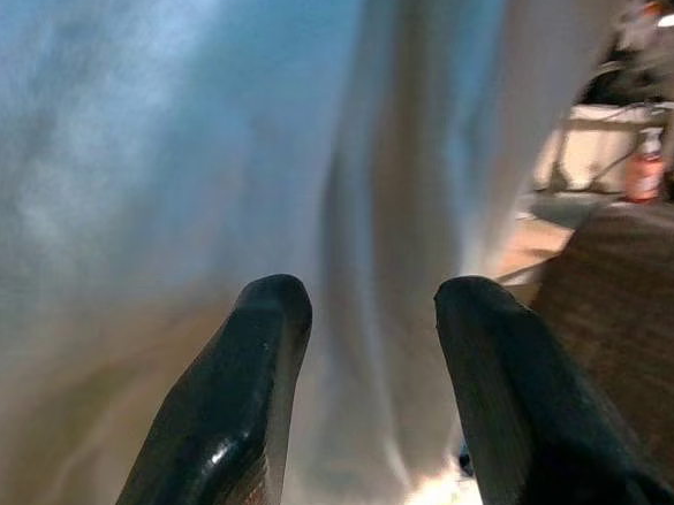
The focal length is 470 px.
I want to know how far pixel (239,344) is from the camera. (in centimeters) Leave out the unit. 6.9
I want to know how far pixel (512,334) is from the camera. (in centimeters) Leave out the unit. 7.3
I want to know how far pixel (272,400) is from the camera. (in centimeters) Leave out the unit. 6.3
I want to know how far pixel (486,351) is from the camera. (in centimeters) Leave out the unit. 7.4
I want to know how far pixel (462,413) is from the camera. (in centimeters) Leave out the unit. 8.1
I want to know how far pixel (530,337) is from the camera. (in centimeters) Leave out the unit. 7.1
